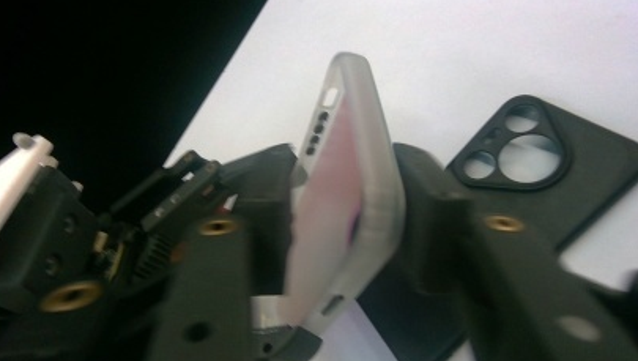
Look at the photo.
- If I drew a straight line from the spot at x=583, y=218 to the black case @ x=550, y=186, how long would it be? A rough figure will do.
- That's roughly 2cm.
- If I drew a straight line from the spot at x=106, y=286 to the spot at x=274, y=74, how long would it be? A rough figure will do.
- That's roughly 36cm.
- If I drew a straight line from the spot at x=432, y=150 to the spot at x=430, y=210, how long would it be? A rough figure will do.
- That's roughly 17cm.
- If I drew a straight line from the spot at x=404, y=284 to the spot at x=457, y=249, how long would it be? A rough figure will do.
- That's roughly 14cm.
